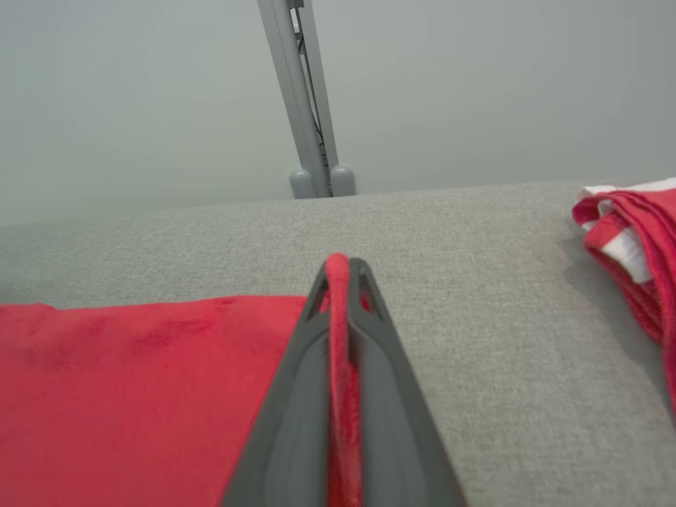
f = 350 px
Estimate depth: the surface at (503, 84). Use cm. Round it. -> The surface at (503, 84) sits about 45 cm away.
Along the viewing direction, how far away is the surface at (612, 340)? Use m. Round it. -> Estimated at 0.15 m.
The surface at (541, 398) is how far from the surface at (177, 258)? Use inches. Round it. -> Around 9 in.
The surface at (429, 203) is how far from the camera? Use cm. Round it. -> The surface at (429, 203) sits about 27 cm away.
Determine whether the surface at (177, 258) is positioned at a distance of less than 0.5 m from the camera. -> yes
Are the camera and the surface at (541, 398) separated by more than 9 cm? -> yes
